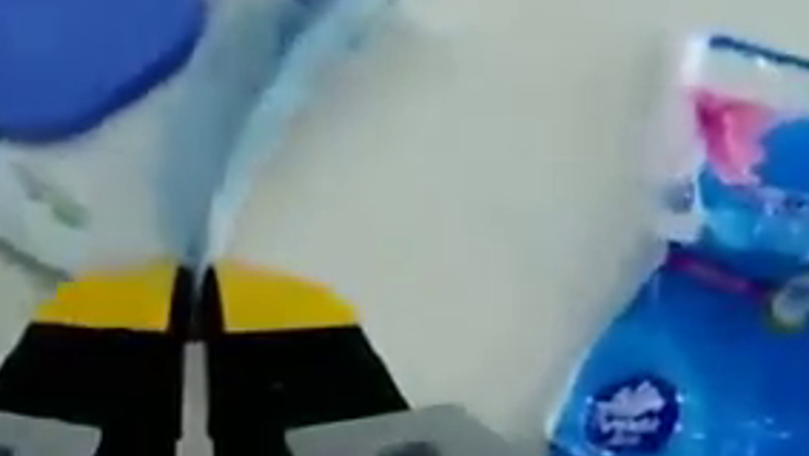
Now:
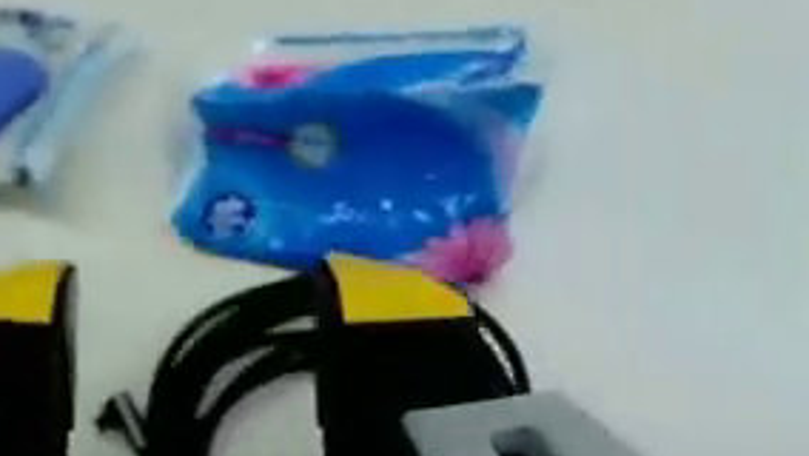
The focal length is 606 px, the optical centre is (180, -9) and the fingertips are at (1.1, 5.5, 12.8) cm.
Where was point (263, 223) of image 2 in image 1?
[695, 439]
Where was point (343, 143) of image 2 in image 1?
out of view
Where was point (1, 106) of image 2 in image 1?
[121, 64]
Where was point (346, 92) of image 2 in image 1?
out of view
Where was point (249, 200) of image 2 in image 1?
[671, 392]
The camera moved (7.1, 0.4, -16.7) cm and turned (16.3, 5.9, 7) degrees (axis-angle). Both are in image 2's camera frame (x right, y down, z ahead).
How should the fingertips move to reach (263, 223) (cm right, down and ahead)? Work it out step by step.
Same point in image 1: (695, 439)
Lens distortion: too large to triangulate
Estimated depth ≈ 21.2 cm
Right of the camera ≈ 3.1 cm
Down from the camera ≈ 8.6 cm
Offset = (right, down, depth) − fingertips = (3.1, 8.6, 21.2) − (1.1, 5.5, 12.8) = (2.0, 3.1, 8.4) cm
If I closed now, would that point be between the fingertips? no
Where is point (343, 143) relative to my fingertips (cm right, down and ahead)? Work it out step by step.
Same point in image 1: out of view, so can't triangulate
Estimated depth ≈ 21.3 cm
Right of the camera ≈ 6.0 cm
Down from the camera ≈ 5.6 cm
Offset = (right, down, depth) − fingertips = (6.0, 5.6, 21.3) − (1.1, 5.5, 12.8) = (4.9, 0.1, 8.5) cm
If I closed now, would that point be between the fingertips? no
